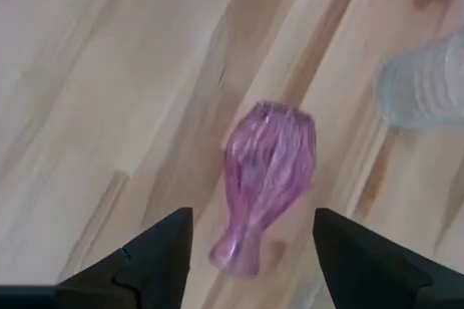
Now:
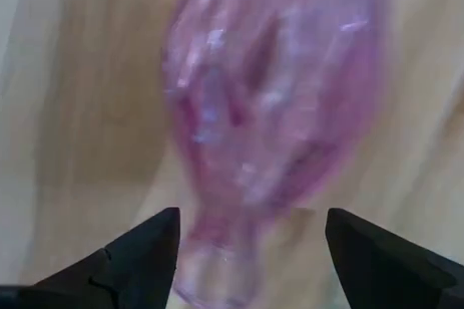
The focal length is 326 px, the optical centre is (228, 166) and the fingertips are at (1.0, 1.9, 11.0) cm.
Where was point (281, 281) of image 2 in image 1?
[266, 288]
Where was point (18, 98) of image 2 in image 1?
[152, 161]
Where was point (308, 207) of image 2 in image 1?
[284, 241]
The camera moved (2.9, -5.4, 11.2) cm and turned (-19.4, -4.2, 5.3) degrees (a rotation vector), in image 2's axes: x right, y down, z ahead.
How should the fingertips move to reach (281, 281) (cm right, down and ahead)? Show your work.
Same point in image 1: (266, 288)
Lens distortion: small
Corrected for the turn = (266, 288) rotated by (19.4, 4.2, -5.3) degrees = (293, 168)
Shift in y = 168 - 281 = -113 px
Pixels from centre = 168 - 166 = 2 px
Depth = (focal length * move down - pixels from centre * move ahead) / shift = (326 * (-5.4) - 2 * 11.2) / (-113) = (-1760.4 - 22.4) / (-113) = -1782.8 / (-113) = 15.8 cm
Right of the camera = (x - centre x) * depth / focal length = (281 - 228) * 15.8 / 326 = 2.6 cm
Down from the camera = (y - centre y) * depth / focal length = (281 - 166) * 15.8 / 326 = 5.6 cm
From the fingertips = (right, down, depth) - fingertips = (2.6, 5.6, 15.8) - (1.0, 1.9, 11.0) = (1.6, 3.7, 4.8) cm
Between the fingers? no
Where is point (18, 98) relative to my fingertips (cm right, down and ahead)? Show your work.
Same point in image 1: (152, 161)
Lens distortion: small
Corrected for the turn = (152, 161) rotated by (19.4, 4.2, -5.3) degrees = (168, 53)
Shift in x = 168 - 18 = 150 px
Pixels from centre = 168 - 228 = -60 px
Depth = (focal length * move right - pixels from centre * move ahead) / shift = (326 * 2.9 - (-60) * 11.2) / 150 = (945.4 - (-672)) / 150 = 1617.4 / 150 = 10.8 cm
Right of the camera ~ -7.1 cm
Down from the camera ~ -2.3 cm
From the fingertips = (right, down, depth) - fingertips = (-7.1, -2.3, 10.8) - (1.0, 1.9, 11.0) = (-8.1, -4.2, -0.2) cm
Between the fingers? no
